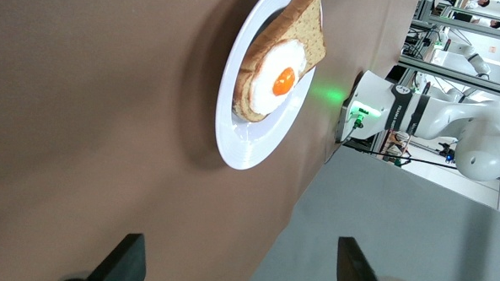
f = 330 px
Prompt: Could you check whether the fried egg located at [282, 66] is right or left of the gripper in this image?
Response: Right.

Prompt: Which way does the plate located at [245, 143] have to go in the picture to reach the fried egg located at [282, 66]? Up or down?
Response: Up.

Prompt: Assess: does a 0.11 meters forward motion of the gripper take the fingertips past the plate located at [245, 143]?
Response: No.

